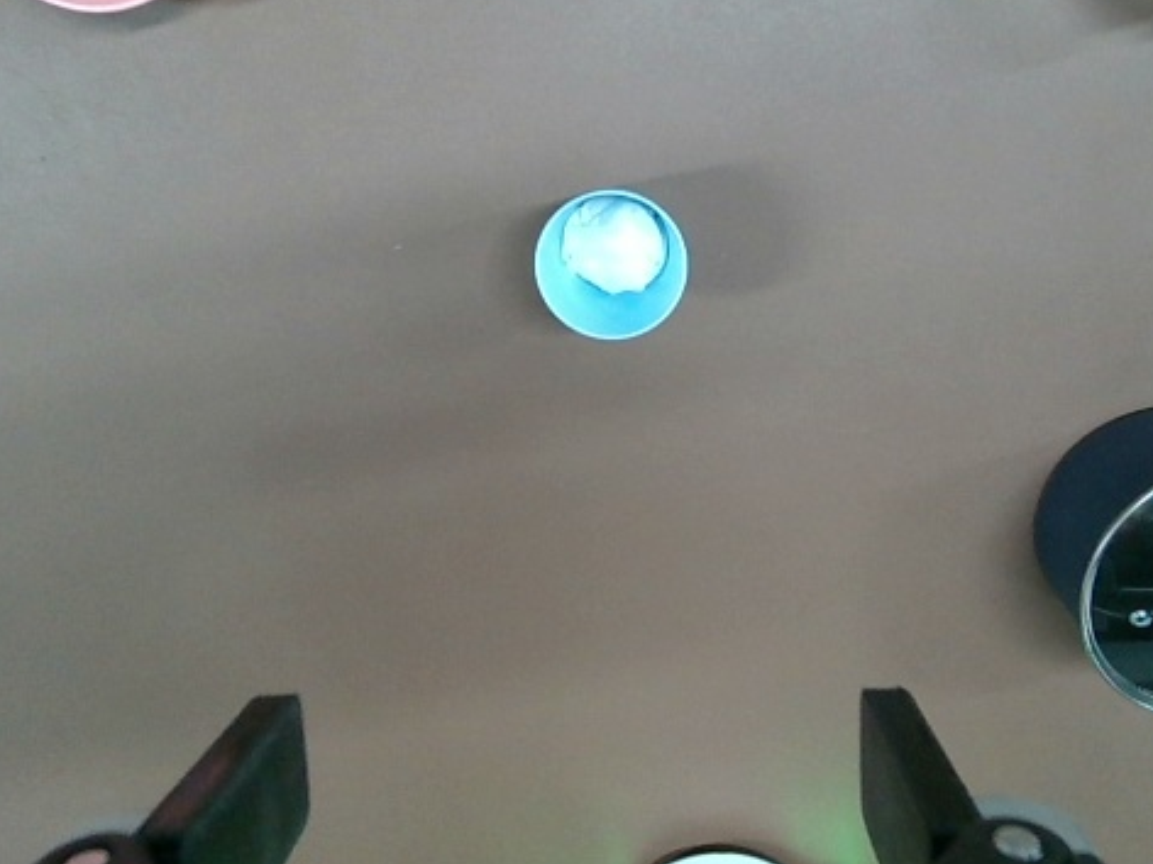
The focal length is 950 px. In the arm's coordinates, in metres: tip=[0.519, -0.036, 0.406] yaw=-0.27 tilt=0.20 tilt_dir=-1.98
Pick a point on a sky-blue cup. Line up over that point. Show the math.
Sky-blue cup: pixel (597, 313)
Going straight down, the gripper lands at: (640, 249)
Offset right in the picture ≈ -0.025 m
Offset up in the picture ≈ -0.035 m
Picture right, in the arm's axes = (cos(yaw), sin(yaw)) = (cos(-0.27), sin(-0.27)) = (0.964, -0.267)
Picture up, in the arm's axes = (-sin(yaw), cos(yaw)) = (0.267, 0.964)
Move = offset right · picture right + offset up · picture up = -0.025 · (0.964, -0.267) + (-0.035) · (0.267, 0.964) = (-0.033, -0.027) m
New position = tip + move = (0.519, -0.036) + (-0.033, -0.027) = (0.486, -0.063) m
Length of the move = √((-0.033)² + (-0.027)²) = 0.043 m
Already lined up (within 0.02 m)? 0.043 ≥ 0.02, so no
